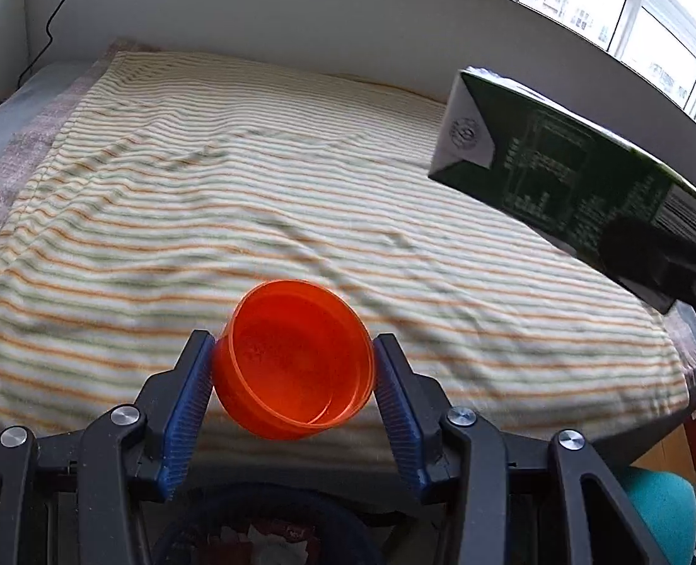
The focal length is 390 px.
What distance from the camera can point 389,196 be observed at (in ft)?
0.896

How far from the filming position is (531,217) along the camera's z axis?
11.9 centimetres

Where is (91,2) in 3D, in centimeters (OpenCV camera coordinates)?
(-30.3, -34.1, 30.4)

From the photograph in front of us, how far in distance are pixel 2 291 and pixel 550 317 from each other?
32.4 cm

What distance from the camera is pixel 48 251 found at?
167mm

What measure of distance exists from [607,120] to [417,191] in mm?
468

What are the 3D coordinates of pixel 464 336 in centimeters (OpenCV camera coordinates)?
(6.2, 2.9, 20.0)

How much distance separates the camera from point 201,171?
24.3cm

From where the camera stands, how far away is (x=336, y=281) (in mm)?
200

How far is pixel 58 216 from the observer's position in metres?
0.182

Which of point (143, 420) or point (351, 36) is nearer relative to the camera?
point (143, 420)

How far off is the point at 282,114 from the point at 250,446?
10.72 inches

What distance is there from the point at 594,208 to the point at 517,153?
0.104 ft

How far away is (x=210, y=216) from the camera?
0.696ft

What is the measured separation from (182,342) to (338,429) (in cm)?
7.8

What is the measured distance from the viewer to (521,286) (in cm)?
24.6

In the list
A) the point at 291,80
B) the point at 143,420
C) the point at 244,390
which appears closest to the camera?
the point at 143,420

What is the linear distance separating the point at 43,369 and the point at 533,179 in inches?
8.39

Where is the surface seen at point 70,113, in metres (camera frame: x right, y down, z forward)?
(-0.244, -0.148, 0.257)

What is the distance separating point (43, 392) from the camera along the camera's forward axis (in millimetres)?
131

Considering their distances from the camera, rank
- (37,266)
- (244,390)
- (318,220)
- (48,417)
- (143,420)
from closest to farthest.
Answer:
(143,420)
(244,390)
(48,417)
(37,266)
(318,220)

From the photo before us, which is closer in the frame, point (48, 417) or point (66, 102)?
point (48, 417)

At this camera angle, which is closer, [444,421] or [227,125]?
[444,421]
